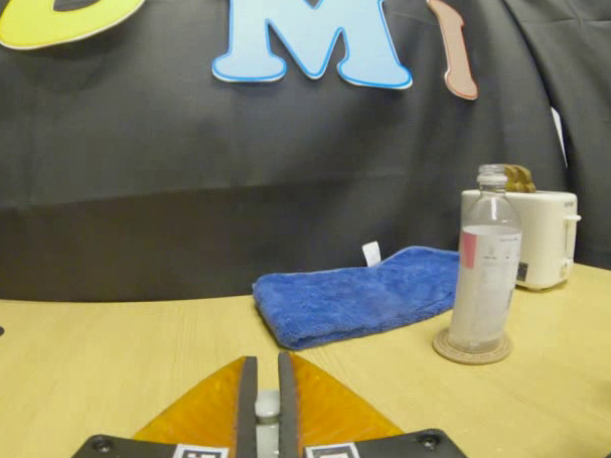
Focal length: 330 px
Prompt: What is the depth value of the teapot lid at <268, 430>, in cm? Answer in JSON.
Response: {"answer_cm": 8}

Prompt: Quick one: depth of the surface at <497, 90>, in cm? Answer in JSON.
Response: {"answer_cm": 65}

Prompt: Depth reading at the surface at <431, 41>, in cm? Answer in JSON.
Response: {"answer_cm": 56}

Prompt: Nearer to camera: the surface at <324, 14>, or the surface at <512, 122>? Answer in JSON.
Response: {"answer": "surface at <324, 14>"}

